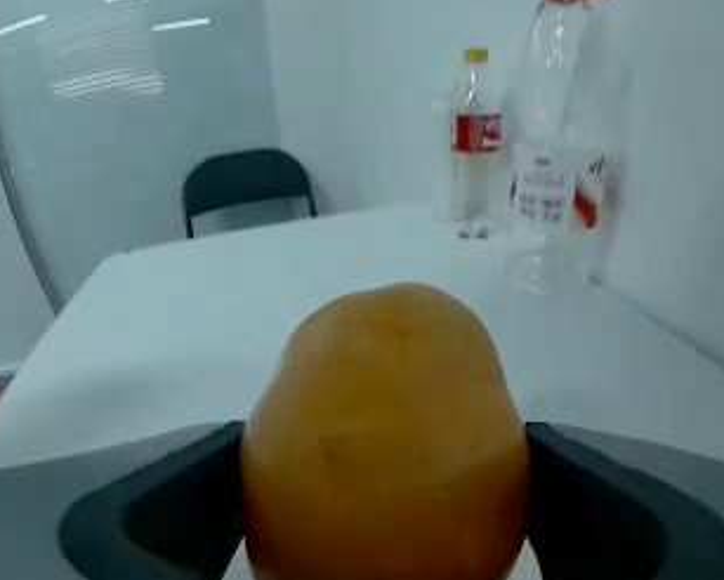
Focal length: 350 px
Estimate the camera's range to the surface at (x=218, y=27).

1.040 m.

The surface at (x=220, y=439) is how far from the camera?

0.071 m.

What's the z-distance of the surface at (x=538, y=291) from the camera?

0.353 m.

